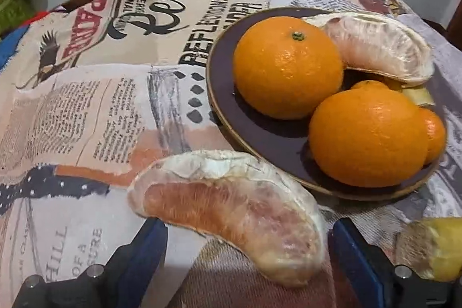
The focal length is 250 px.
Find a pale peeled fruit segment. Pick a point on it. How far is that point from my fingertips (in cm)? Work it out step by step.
Where the fingertips would meet: at (249, 220), depth ≈ 13.1 cm
Pale peeled fruit segment: at (232, 196), depth ≈ 11.0 cm
Ahead = object depth − fingertip depth = 11.0 − 13.1 = -2.1 cm
Right of the fingertips ≈ -0.7 cm
Down from the fingertips ≈ -1.6 cm
Distance = √(ahead² + right² + down²) = √((-2.1)² + (-0.7)² + (-1.6)²) = 2.7 cm
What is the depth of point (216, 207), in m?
0.111
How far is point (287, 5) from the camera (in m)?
0.280
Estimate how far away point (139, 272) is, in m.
0.079
